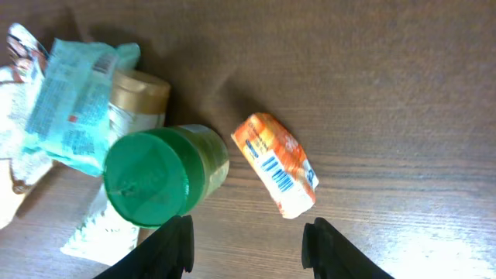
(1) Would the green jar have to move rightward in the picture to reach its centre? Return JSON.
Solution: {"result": "yes"}
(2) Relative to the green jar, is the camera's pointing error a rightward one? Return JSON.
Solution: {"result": "yes"}
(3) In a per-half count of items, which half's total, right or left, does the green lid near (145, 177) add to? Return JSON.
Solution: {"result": "left"}
